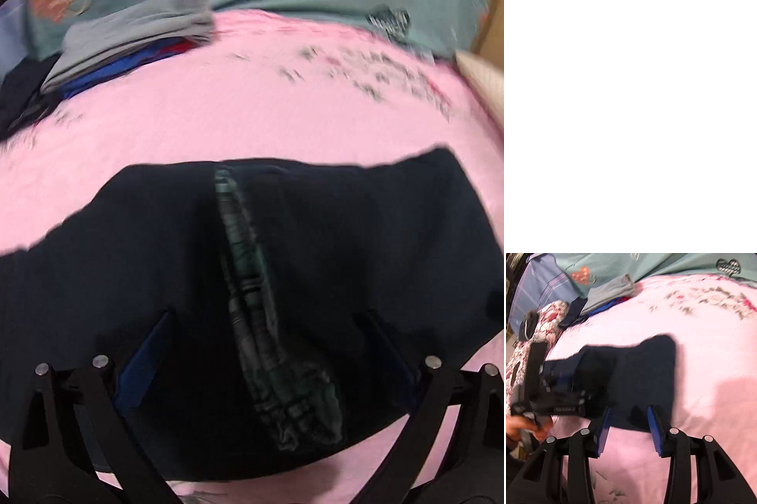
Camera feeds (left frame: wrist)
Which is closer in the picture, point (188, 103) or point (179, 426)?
point (179, 426)

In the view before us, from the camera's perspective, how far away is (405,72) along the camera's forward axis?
279mm

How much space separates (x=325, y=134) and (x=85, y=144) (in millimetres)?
233

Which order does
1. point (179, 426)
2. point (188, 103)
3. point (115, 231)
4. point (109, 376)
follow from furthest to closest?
point (188, 103) → point (115, 231) → point (179, 426) → point (109, 376)

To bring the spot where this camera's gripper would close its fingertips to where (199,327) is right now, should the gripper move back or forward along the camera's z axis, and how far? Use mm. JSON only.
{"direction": "back", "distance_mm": 31}

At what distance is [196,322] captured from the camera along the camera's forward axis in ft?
0.331

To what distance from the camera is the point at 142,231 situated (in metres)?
0.111

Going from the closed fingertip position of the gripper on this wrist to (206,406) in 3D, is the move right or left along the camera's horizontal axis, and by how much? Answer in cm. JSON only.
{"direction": "left", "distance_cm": 2.9}

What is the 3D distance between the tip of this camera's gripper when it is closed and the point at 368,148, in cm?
16.3

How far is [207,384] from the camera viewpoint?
3.63 inches

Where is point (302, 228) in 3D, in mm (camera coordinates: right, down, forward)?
(24, -11, 112)

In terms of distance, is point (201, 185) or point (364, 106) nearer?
point (201, 185)

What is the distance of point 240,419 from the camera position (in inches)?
3.42

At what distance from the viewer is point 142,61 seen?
231 mm

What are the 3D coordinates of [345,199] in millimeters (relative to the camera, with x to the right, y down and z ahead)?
(49, -28, 118)

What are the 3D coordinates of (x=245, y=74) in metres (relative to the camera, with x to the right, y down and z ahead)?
(-0.011, -0.208, 0.223)

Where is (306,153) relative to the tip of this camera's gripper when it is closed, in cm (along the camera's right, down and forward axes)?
(3.5, -10.9, 4.1)

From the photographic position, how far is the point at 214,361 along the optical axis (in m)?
0.096

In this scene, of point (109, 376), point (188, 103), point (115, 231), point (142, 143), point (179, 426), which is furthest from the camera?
point (188, 103)

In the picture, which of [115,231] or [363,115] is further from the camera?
[363,115]

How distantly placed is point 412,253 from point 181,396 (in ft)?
0.458

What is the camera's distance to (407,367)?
6.1 centimetres

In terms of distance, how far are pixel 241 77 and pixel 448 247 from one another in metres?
0.264

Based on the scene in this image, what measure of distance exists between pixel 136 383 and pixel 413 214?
16.1 centimetres

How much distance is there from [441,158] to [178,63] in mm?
326

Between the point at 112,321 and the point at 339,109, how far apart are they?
258 mm

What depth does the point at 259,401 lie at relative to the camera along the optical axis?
0.088 meters
